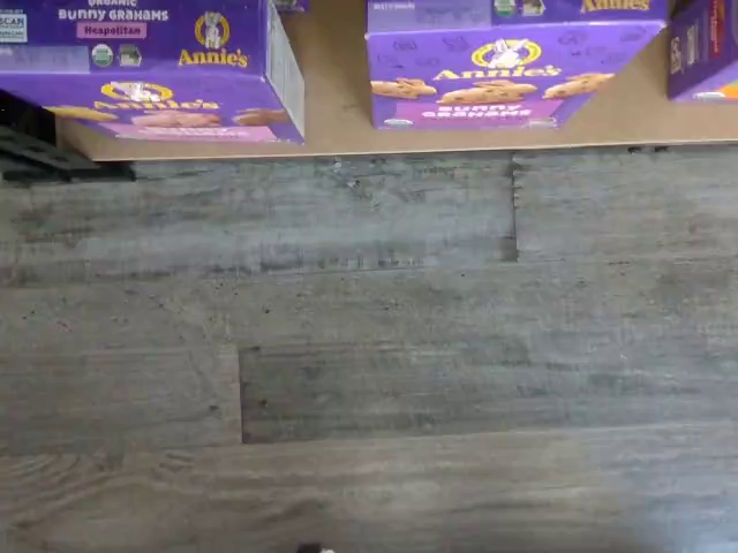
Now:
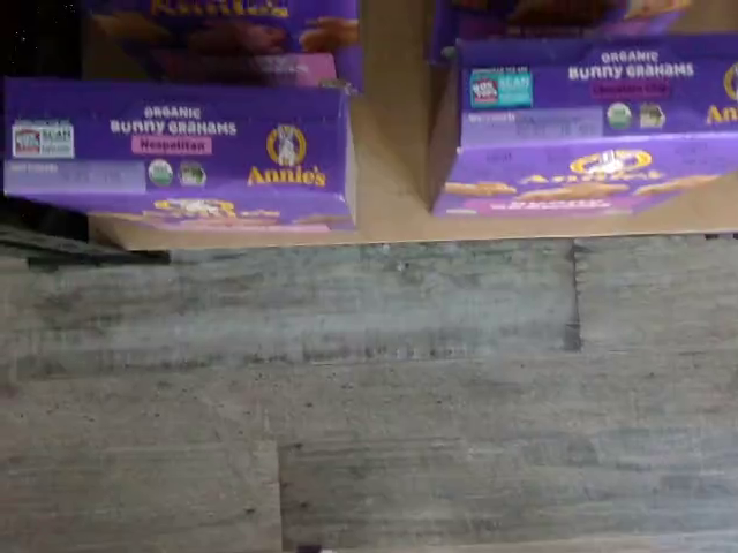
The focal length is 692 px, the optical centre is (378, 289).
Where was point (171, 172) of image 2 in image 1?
[111, 54]
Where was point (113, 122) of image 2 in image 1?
[61, 11]
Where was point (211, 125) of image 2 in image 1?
[146, 12]
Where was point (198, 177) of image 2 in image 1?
[135, 59]
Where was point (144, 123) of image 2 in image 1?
[88, 11]
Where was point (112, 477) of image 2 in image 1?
[85, 377]
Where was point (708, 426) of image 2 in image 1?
[632, 330]
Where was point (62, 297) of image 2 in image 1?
[35, 212]
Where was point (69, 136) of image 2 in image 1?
[23, 23]
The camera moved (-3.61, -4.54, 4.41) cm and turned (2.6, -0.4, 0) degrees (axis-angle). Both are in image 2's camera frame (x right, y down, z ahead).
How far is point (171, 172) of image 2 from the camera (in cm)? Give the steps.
In image 1: (111, 54)
Lens distortion: small
With the camera's turn undone = (111, 54) rotated by (-2.6, 0.4, 0) degrees = (120, 89)
Disparity in y = 89 - 172 = -83 px
Pixels from centre = 89 - 289 = -200 px
Depth = (focal length × move down - pixels from centre × move ahead) / disparity = (692 × (-4.54) - (-200) × 4.41) / (-83) = (-3141.68 - (-882)) / (-83) = -2259.68 / (-83) = 27.2 cm
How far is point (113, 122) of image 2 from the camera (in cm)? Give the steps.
In image 1: (61, 11)
Lens distortion: small
With the camera's turn undone = (61, 11) rotated by (-2.6, 0.4, 0) degrees = (72, 48)
Disparity in y = 48 - 122 = -74 px
Pixels from centre = 48 - 289 = -241 px
Depth = (focal length × move down - pixels from centre × move ahead) / disparity = (692 × (-4.54) - (-241) × 4.41) / (-74) = (-3141.68 - (-1062.81)) / (-74) = -2078.87 / (-74) = 28.1 cm
